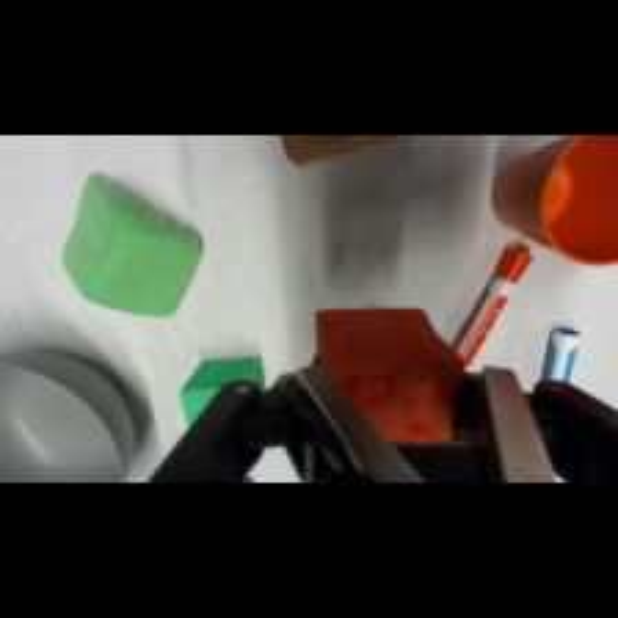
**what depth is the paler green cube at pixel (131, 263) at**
10 in

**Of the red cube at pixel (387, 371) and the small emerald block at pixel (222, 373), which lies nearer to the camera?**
The red cube

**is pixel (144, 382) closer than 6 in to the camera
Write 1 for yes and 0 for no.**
0

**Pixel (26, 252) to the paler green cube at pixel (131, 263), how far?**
5 in

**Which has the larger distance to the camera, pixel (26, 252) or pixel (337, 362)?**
Pixel (26, 252)

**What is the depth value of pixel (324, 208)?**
10 in

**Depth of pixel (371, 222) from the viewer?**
11 in

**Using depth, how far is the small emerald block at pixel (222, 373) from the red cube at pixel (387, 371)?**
8 in

